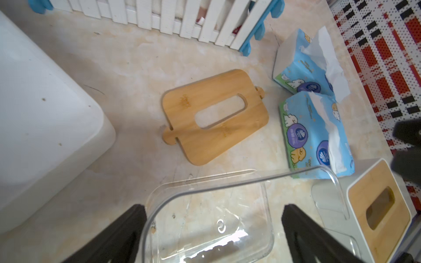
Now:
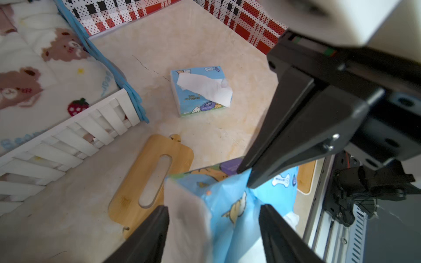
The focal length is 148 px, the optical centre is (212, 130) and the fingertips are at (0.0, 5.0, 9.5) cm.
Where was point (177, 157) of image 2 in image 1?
[252, 109]
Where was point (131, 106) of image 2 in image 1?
[253, 24]
